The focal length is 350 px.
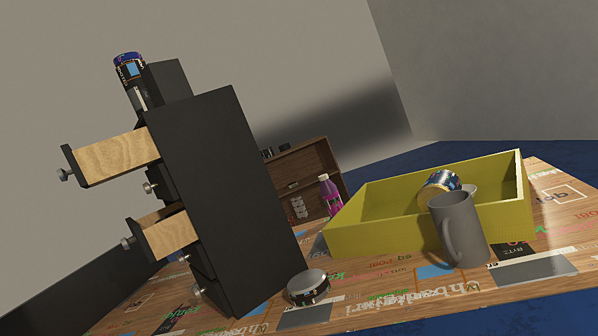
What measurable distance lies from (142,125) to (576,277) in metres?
0.802

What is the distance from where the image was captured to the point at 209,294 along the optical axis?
80.0 cm

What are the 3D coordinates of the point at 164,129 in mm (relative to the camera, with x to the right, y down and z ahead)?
(-254, -73, 653)

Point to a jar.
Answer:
(133, 81)

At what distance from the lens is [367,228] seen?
2.390 feet

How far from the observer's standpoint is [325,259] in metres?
0.817

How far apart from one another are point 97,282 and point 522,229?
43.65 inches

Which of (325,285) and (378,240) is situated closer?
(325,285)

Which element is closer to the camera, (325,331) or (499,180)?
(325,331)

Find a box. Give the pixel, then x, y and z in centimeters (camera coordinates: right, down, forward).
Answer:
(166, 82), at (-27.3, -17.7, 71.2)

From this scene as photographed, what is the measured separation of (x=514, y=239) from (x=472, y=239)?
0.094m

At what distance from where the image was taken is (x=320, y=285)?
0.646 m

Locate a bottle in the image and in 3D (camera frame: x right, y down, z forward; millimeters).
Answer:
(330, 195), at (92, 82, 1024)

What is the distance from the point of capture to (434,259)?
0.635 meters

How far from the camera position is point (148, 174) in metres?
0.814

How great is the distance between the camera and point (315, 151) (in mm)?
2971

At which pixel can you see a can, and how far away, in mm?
(308, 287), 642 mm

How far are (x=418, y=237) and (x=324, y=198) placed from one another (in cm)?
39.3

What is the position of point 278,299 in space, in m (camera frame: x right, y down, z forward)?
(-0.042, 0.273, 0.716)

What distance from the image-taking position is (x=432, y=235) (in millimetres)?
662
